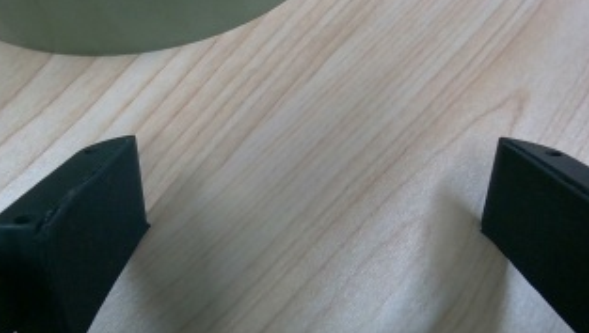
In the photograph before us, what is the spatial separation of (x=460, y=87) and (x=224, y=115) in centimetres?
6.7

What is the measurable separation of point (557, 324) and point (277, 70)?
0.09 metres

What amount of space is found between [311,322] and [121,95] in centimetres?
7.9

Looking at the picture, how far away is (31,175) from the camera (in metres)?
0.10

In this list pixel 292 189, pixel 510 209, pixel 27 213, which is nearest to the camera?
pixel 27 213

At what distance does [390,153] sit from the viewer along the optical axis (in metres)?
0.11

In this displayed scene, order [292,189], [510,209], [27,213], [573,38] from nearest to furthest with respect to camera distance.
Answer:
1. [27,213]
2. [510,209]
3. [292,189]
4. [573,38]

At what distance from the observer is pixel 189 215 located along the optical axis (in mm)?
100

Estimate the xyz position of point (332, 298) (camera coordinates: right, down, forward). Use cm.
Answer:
(0.8, 3.0, 9.3)

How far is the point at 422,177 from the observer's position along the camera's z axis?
0.348 feet

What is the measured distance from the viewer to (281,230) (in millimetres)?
99

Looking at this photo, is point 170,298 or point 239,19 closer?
point 170,298

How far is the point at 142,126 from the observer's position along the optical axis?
4.31 inches

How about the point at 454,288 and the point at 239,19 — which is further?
the point at 239,19

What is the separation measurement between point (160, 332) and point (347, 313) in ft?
0.14

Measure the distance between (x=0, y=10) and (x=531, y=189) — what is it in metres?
0.13

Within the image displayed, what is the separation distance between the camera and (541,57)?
0.403 ft

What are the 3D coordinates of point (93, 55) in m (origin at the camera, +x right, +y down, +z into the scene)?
(-0.060, -0.033, 0.119)

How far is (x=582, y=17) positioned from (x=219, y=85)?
4.56 inches

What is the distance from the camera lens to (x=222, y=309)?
0.300 ft

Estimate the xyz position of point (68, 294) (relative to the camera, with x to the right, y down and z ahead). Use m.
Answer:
(-0.036, 0.020, 0.064)

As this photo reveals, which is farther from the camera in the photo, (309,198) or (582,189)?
(309,198)

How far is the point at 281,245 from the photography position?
9.8cm
